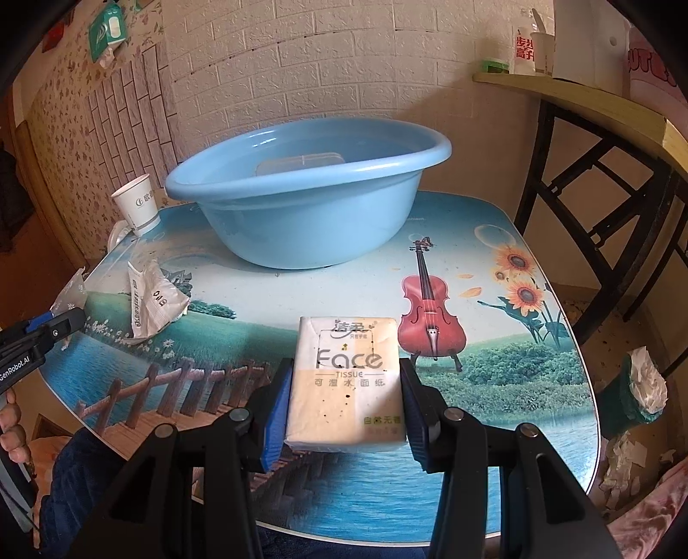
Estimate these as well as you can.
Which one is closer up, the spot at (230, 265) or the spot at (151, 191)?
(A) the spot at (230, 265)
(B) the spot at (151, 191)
A
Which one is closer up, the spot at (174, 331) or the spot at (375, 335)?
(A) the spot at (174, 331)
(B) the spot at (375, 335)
B
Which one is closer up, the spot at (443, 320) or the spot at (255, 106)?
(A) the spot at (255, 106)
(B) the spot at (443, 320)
B
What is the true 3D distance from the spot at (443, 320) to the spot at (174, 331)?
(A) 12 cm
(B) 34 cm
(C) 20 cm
C
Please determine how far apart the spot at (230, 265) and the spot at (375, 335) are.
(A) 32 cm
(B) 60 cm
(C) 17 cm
C
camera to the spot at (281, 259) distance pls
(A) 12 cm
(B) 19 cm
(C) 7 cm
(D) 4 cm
B
